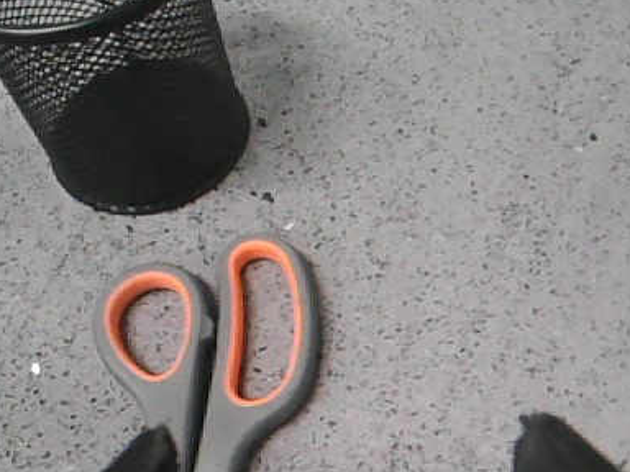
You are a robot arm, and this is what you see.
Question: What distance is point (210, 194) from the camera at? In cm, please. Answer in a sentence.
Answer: The camera is separated from point (210, 194) by 32.1cm.

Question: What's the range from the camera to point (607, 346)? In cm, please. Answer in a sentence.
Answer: Relative to the camera, point (607, 346) sits at a depth of 26.5cm.

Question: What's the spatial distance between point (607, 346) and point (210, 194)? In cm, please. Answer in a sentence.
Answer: Measured point to point, point (607, 346) and point (210, 194) are 16.0cm apart.

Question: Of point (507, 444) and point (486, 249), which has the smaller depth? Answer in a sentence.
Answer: In the depth comparison of point (507, 444) and point (486, 249), the closer one is point (507, 444).

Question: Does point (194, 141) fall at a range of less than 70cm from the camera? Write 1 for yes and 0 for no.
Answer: 1

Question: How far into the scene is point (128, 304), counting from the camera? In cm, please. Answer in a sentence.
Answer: Point (128, 304) has a depth from the camera of 29.7cm.

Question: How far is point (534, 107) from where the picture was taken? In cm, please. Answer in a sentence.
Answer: Point (534, 107) has a depth from the camera of 32.7cm.

